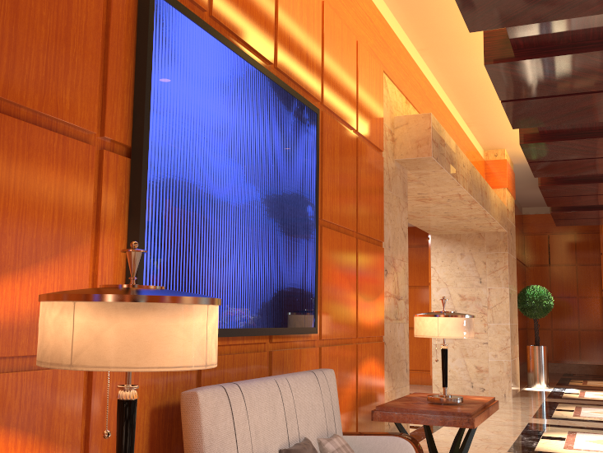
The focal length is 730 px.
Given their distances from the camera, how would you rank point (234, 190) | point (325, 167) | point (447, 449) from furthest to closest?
point (447, 449), point (325, 167), point (234, 190)

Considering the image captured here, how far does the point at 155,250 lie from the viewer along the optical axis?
2922 mm

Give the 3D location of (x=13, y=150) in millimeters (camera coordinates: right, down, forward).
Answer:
(-915, -242, 2272)

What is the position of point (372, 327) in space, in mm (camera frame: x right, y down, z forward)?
(568, 813, 5930)

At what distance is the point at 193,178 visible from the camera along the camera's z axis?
10.6 ft

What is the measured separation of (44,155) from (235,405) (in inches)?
52.3

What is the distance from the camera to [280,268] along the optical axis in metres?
4.10

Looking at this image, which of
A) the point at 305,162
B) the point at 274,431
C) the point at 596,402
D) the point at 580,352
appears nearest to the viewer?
the point at 274,431

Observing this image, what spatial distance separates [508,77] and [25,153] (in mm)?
4877

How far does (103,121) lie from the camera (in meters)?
2.73

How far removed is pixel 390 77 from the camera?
6.88 meters

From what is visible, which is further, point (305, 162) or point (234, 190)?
point (305, 162)

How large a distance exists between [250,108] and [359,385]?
2.61 metres

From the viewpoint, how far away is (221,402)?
2973 mm

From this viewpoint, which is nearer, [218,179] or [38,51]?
[38,51]

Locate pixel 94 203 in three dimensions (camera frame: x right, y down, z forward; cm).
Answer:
(-77, -8, 268)

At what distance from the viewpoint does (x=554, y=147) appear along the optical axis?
28.8 feet

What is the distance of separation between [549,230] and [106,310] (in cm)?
1856

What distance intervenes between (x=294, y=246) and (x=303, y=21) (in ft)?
4.98

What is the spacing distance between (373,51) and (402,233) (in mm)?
1825

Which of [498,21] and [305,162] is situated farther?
[498,21]

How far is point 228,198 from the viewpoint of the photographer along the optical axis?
3.53m

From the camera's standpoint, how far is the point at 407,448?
4.08 metres
